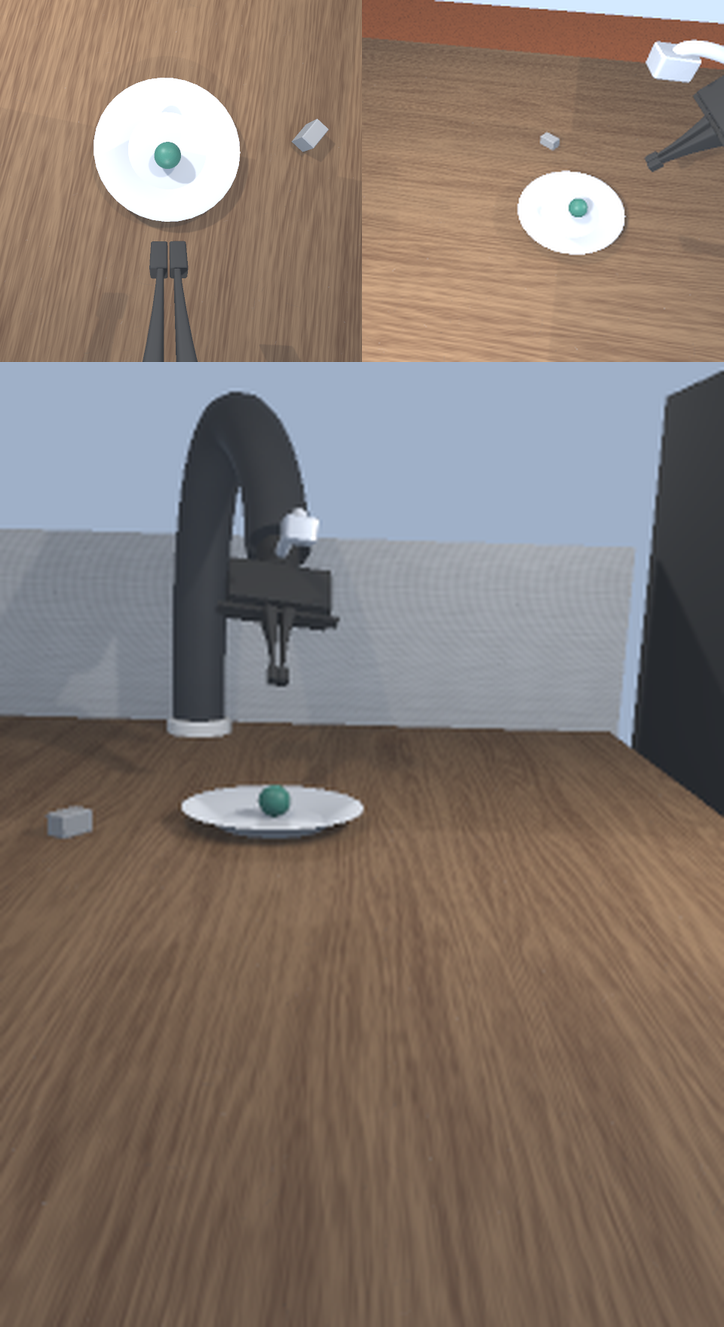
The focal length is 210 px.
If I drew a straight line from the ball seen at (167, 155) to the block seen at (310, 135), how long would it be? A rough figure will do.
Answer: 190 millimeters
I want to know how far the surface at (197, 213) is from the camera. A rough figure will do.
Answer: 250 millimeters
What's the range from the camera to the plate seen at (154, 124)? A rough figure will do.
Answer: 268 millimeters
Tell me how much more distant the block seen at (310, 135) is than the ball seen at (167, 155). A rough figure will do.
Answer: 51 millimeters
How far into the scene is the surface at (246, 158), counting from the camera? A rough figure will do.
Answer: 289 millimeters
